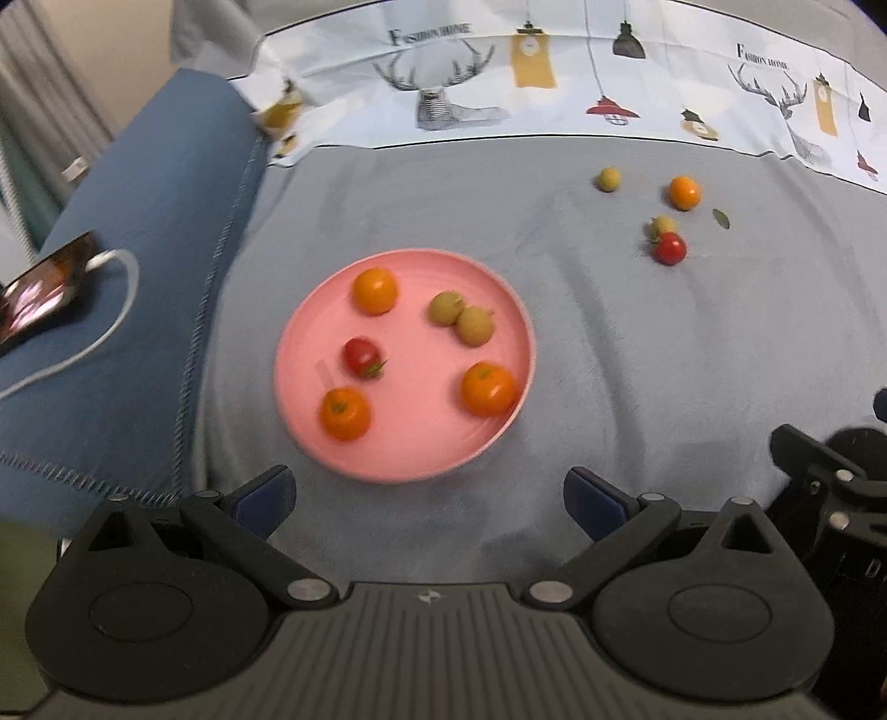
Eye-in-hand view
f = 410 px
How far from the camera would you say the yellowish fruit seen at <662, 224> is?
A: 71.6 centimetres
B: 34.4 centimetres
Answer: B: 34.4 centimetres
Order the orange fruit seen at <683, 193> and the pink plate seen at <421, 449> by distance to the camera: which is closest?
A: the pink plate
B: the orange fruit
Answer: A: the pink plate
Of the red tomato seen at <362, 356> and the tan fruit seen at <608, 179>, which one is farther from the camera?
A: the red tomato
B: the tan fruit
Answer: B: the tan fruit
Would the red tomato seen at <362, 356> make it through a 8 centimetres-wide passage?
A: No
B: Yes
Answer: B: Yes
